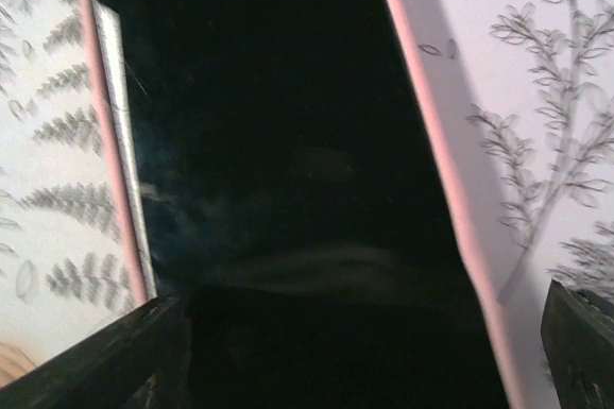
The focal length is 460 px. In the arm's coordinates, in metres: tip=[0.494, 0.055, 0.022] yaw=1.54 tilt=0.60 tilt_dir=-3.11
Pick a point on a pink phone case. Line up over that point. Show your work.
Pink phone case: at (504, 345)
Spot straight below the gripper: (377, 313)
Gap right in the picture: about 0.027 m
Gap up in the picture: about -0.007 m
Picture right, in the arm's axes = (cos(yaw), sin(yaw)) = (cos(1.54), sin(1.54)) = (0.031, 1.000)
Picture up, in the arm's axes = (-sin(yaw), cos(yaw)) = (-1.000, 0.031)
Move = gap right * picture right + gap up * picture up = 0.027 * (0.031, 1.000) + (-0.007) * (-1.000, 0.031) = (0.008, 0.027) m
Target = tip + move = (0.494, 0.055) + (0.008, 0.027) = (0.502, 0.082) m
Distance to move = sqrt(0.008^2 + 0.027^2) = 0.028 m
Already lined up (within 0.02 m)? 0.028 >= 0.02, so no
